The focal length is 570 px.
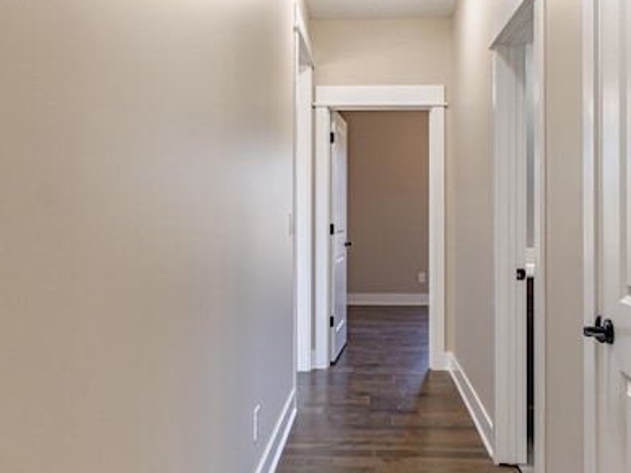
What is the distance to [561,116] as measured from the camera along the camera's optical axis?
171 centimetres

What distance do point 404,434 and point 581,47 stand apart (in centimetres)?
212

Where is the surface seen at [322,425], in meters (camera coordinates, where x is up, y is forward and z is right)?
(-1.00, 3.12, 0.05)

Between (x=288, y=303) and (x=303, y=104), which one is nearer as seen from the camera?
(x=288, y=303)

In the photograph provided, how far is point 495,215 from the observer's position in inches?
106

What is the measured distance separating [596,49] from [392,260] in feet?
18.0

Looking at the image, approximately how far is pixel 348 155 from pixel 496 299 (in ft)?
14.3

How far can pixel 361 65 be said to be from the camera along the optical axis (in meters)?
4.10

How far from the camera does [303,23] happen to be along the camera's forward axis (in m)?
3.53

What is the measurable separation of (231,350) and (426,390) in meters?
2.07

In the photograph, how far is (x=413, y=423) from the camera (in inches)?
122

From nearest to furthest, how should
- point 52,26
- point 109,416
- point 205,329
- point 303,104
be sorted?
point 52,26
point 109,416
point 205,329
point 303,104

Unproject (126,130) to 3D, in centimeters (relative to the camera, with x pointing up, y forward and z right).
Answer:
(20, 112, -36)

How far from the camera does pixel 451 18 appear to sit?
4.01 m

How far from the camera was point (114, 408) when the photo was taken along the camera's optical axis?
1.12 metres

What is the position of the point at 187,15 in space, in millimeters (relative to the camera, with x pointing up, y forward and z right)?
(557, 1434, -318)

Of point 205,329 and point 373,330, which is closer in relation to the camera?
point 205,329

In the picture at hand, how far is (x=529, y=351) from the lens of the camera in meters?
2.83

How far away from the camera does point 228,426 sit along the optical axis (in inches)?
74.5

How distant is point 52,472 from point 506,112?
2343mm

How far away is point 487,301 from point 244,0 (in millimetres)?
1870

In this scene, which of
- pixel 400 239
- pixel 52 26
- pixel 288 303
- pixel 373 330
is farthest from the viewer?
pixel 400 239

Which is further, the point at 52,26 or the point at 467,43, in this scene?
the point at 467,43
